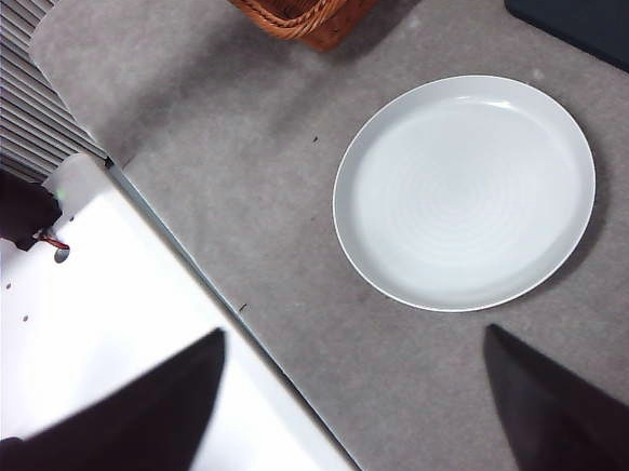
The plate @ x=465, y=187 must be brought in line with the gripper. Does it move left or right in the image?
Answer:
left
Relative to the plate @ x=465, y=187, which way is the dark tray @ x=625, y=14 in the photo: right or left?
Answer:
right
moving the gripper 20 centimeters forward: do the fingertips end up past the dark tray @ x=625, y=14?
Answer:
no
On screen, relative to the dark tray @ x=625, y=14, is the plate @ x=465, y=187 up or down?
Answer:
down
